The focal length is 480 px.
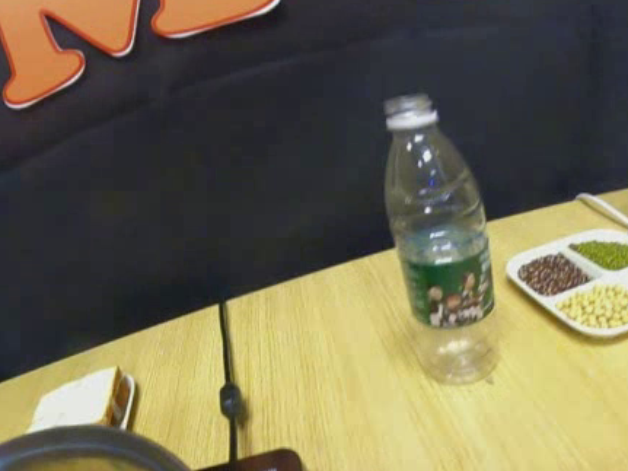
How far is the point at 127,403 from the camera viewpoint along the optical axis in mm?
384

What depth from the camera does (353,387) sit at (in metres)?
0.345

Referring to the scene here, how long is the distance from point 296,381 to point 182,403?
11.0 cm

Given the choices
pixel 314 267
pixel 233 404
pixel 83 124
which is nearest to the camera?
pixel 233 404

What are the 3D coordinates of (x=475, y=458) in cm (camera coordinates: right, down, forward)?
(10.2, 14.9, 24.2)

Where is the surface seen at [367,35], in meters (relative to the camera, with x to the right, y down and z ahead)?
(0.067, -0.294, 0.542)

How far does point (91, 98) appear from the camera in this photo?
50.5 centimetres

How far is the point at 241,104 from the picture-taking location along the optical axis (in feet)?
1.791

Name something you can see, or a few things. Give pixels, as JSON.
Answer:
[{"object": "water bottle", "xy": [442, 241]}, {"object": "cable", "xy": [229, 390]}]

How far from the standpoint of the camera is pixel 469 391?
30.2 centimetres

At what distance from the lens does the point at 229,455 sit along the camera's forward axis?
29.5 centimetres

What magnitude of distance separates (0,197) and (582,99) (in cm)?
82.5

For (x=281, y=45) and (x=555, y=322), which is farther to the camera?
(x=281, y=45)

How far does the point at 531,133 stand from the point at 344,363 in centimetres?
47.4

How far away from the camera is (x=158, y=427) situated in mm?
356

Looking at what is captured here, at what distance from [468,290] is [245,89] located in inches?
15.54

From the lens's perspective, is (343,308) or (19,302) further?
(19,302)

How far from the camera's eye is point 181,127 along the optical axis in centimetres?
54.1
